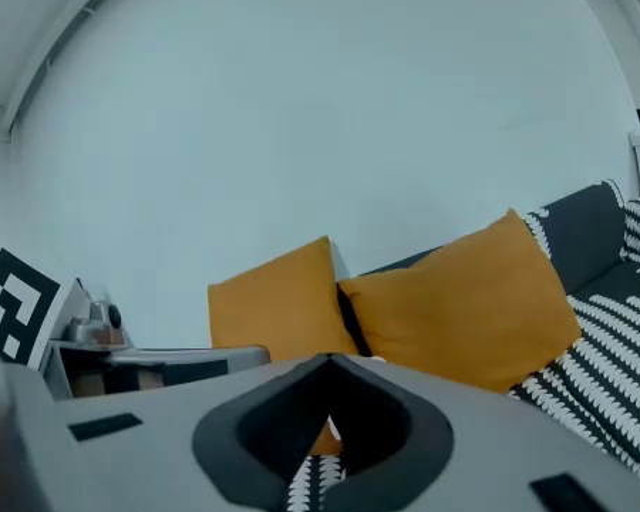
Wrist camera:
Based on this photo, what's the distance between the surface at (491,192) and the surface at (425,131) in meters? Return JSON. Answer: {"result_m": 0.292}
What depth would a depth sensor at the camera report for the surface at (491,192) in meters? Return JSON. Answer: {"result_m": 0.552}
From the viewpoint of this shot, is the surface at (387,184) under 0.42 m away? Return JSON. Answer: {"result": false}
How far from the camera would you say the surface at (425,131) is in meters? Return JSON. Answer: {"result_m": 0.550}
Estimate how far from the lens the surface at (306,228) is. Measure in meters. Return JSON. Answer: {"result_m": 0.674}
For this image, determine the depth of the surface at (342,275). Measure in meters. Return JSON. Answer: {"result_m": 0.689}
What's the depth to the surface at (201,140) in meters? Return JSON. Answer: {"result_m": 0.662}
